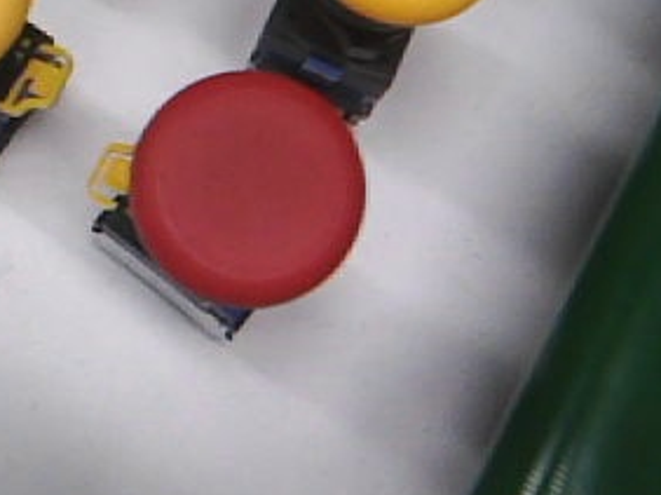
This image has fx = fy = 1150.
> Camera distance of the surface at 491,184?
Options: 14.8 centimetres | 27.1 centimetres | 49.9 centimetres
27.1 centimetres
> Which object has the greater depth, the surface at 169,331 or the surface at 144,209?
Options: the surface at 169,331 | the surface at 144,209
the surface at 169,331
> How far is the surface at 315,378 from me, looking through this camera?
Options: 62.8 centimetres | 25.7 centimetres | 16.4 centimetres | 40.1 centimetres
25.7 centimetres
